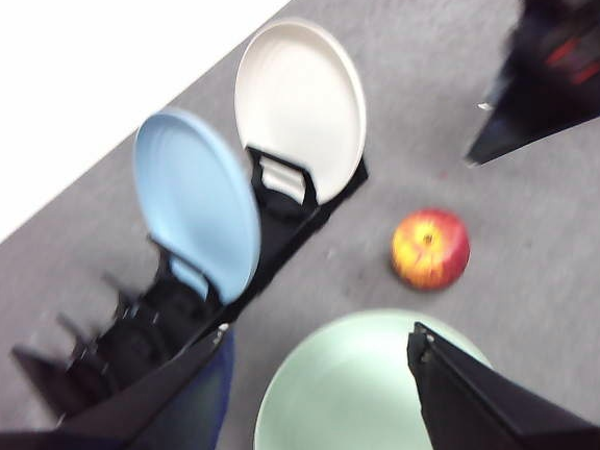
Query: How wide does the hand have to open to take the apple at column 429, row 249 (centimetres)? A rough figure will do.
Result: 7
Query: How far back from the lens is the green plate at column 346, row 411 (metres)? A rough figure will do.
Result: 0.41
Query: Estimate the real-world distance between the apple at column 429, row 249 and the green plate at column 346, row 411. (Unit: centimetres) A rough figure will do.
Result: 16
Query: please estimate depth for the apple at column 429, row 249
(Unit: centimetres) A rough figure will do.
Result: 42
